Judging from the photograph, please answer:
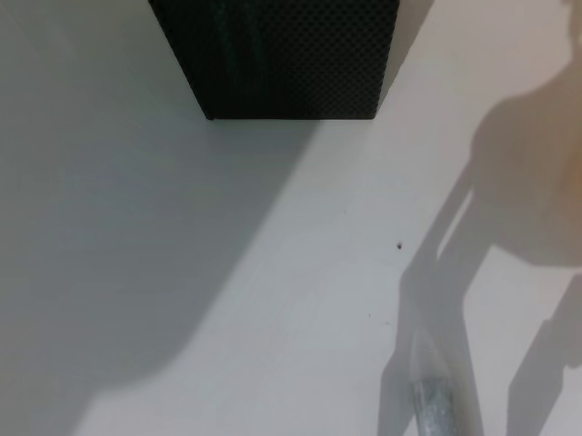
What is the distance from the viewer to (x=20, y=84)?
0.242 metres

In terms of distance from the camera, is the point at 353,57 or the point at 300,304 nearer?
the point at 353,57

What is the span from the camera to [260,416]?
20.1 centimetres

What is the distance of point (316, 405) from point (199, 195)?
9.4 cm

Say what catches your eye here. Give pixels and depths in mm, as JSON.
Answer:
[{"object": "pen holder", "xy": [272, 54], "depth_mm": 182}]

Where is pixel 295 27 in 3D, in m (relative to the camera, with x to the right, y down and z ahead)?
(-0.001, -0.058, 0.166)

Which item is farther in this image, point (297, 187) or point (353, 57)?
point (297, 187)

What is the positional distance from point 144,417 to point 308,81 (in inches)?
5.36

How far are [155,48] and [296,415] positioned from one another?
0.165 meters

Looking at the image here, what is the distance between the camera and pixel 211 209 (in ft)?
0.731

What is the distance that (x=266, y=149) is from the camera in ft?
0.749

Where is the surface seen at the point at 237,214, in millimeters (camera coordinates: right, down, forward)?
(-24, -2, 222)

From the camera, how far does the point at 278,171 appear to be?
0.741 ft

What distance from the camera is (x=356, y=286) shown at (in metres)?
0.211

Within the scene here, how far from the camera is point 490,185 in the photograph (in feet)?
0.720

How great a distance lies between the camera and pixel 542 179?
0.219 m

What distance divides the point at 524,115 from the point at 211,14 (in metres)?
0.135
